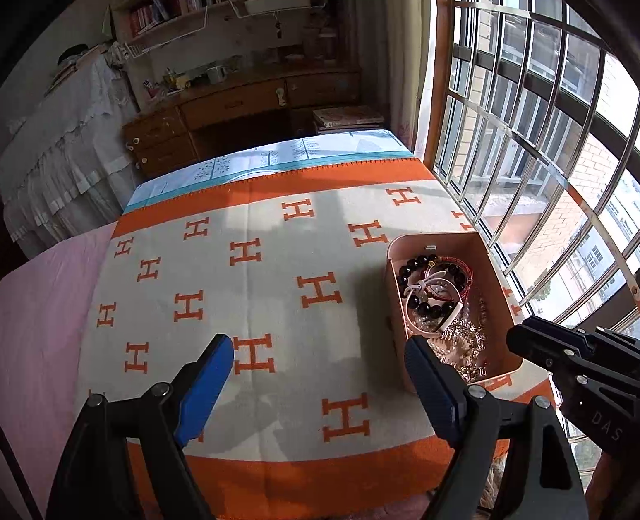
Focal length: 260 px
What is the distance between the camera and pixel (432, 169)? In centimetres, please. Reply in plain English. The camera is separated from pixel (432, 169) by 103.6 cm.
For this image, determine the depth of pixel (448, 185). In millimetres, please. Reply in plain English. Pixel (448, 185) has a depth from the camera of 957 mm.
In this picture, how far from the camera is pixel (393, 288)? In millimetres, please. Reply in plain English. The distance from the camera to pixel (393, 288) is 261 mm.
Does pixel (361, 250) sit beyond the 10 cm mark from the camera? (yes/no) yes
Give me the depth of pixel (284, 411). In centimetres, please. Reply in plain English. Pixel (284, 411) lies at roughly 22.1 cm from the camera.
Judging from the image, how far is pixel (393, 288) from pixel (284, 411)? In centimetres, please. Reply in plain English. Pixel (393, 288) and pixel (284, 411) sit about 17.1 cm from each other.
